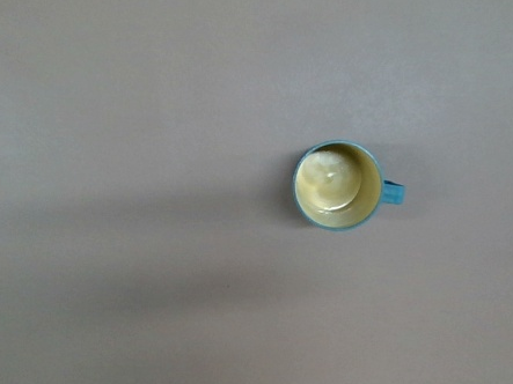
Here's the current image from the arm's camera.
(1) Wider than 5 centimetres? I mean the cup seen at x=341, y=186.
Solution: yep
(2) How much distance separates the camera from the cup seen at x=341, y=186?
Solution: Somewhere near 0.494 metres.
